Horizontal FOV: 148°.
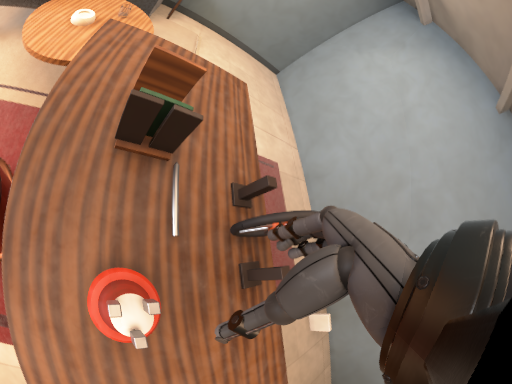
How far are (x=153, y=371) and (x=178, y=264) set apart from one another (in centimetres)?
25.3

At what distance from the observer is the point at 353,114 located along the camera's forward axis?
2.376 m

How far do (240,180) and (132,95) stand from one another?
1.343 ft

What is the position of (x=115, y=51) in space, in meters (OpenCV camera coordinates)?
(-0.429, -0.429, 0.385)

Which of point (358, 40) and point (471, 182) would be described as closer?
point (471, 182)

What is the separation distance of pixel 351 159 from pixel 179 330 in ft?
8.408

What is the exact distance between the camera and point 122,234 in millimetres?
318

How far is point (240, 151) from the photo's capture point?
0.658 m

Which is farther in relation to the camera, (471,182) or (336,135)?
(336,135)

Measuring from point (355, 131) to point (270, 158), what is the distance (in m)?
1.234

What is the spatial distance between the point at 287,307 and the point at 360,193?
2.479 m

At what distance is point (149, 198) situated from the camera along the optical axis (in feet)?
1.265

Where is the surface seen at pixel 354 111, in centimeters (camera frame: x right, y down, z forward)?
(137.5, -112.4, 236.8)

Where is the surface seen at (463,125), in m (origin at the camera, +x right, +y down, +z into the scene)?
(2.393, -0.767, 1.271)

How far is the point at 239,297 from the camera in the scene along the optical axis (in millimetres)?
464

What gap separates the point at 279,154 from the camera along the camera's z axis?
251.9cm

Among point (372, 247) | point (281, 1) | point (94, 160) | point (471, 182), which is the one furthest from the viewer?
point (281, 1)

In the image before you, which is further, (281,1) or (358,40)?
(358,40)

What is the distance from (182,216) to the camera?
432 mm

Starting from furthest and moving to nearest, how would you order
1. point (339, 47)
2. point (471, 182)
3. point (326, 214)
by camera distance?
point (339, 47), point (471, 182), point (326, 214)

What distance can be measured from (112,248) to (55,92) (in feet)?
1.295

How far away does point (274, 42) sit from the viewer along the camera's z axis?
2.855 meters

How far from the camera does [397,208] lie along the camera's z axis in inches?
72.59
